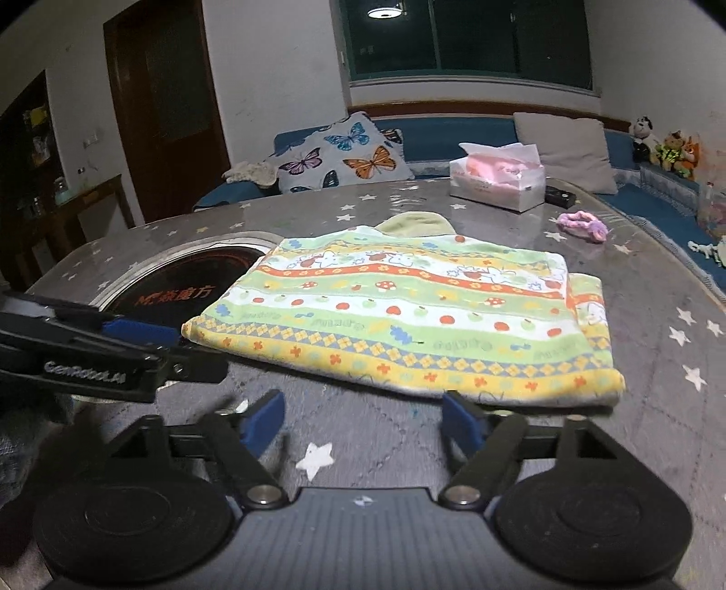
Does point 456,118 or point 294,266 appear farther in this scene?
point 456,118

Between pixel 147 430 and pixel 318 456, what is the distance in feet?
0.34

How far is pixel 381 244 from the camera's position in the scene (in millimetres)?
296

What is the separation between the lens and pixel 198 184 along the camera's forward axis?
6.831 ft

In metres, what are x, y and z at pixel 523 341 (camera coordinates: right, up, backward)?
(0.096, -0.016, -0.185)

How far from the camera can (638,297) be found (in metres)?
0.23

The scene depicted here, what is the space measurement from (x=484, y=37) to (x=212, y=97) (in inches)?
78.91

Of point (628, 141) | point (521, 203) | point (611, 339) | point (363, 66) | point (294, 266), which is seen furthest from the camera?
point (363, 66)

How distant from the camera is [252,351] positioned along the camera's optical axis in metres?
0.21

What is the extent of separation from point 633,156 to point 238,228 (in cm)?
226.6

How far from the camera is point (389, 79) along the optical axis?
1.93m

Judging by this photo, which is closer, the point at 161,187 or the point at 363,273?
the point at 363,273

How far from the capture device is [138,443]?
7.2cm

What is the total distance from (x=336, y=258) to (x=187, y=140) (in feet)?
7.76

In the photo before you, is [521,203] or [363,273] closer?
[363,273]

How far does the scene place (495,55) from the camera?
6.111 feet

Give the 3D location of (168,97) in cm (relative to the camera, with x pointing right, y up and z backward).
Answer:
(-141.7, 157.5, -176.9)

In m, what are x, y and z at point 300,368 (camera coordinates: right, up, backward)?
(-0.039, -0.033, -0.202)

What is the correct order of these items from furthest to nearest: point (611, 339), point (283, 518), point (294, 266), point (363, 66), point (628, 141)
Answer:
point (363, 66), point (628, 141), point (294, 266), point (611, 339), point (283, 518)

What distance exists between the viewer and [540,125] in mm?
1425

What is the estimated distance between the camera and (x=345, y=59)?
183.7 cm

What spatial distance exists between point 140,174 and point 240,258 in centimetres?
234.9

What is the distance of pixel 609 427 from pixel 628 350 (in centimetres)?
7.4
